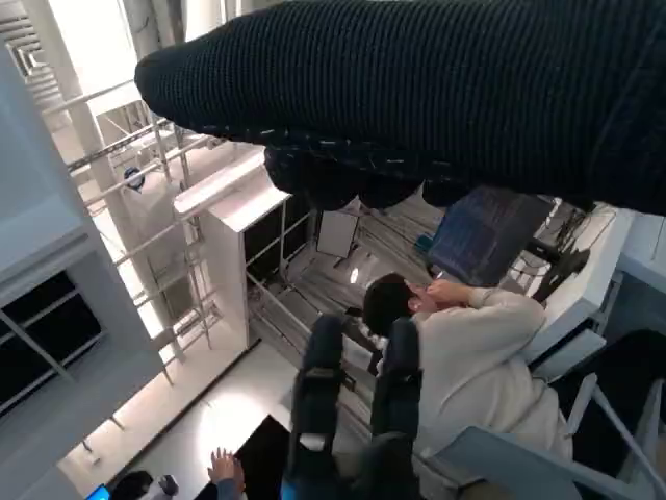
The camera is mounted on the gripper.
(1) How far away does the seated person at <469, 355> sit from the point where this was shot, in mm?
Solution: 982 millimetres
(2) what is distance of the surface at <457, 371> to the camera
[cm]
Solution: 98.2 centimetres
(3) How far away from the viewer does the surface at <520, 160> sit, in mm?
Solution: 60 millimetres
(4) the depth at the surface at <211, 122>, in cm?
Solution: 7.9 centimetres
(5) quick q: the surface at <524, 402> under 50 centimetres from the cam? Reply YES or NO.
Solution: NO
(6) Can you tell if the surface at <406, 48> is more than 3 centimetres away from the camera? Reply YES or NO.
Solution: YES
